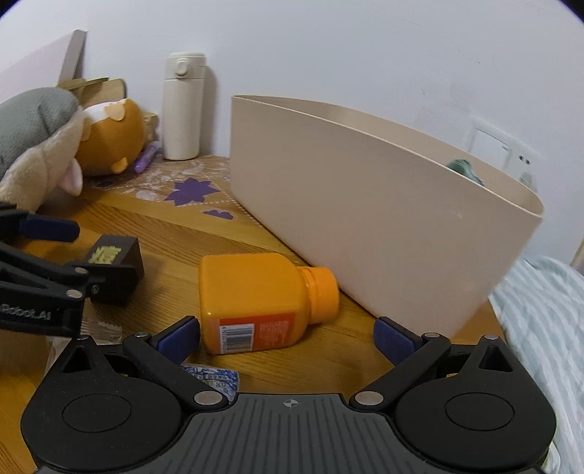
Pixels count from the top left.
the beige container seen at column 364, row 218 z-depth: 15.7 centimetres
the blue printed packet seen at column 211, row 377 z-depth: 11.6 centimetres
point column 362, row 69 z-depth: 31.9 centimetres
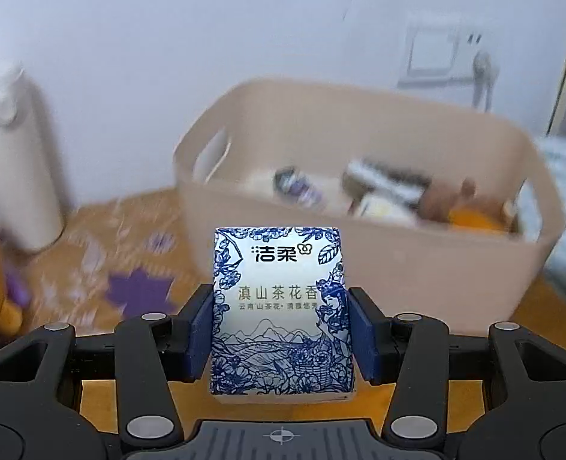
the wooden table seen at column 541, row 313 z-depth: 36.6 centimetres
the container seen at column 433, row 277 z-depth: 29.4 centimetres
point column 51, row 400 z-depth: 6.6 centimetres
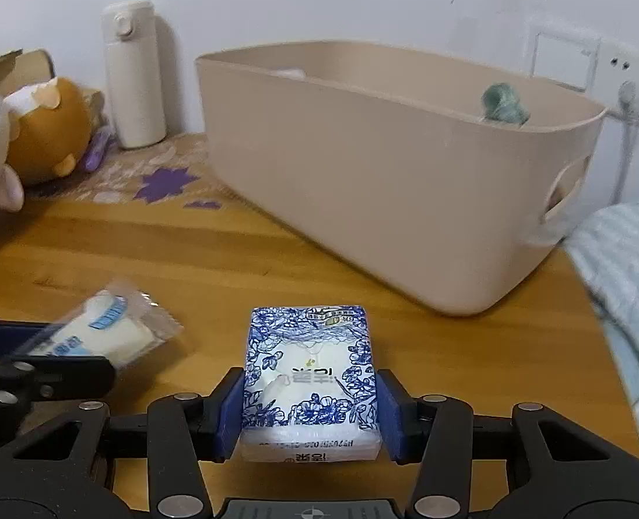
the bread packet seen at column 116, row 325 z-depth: 18.5 centimetres
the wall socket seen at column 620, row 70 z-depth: 38.3 centimetres
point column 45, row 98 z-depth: 36.0 centimetres
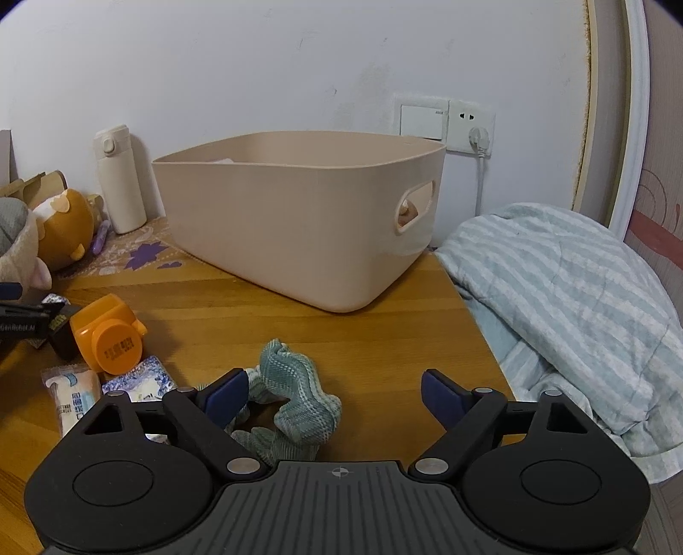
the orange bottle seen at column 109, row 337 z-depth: 16.7 centimetres
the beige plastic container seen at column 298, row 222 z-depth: 20.6 centimetres
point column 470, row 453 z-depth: 6.3 centimetres
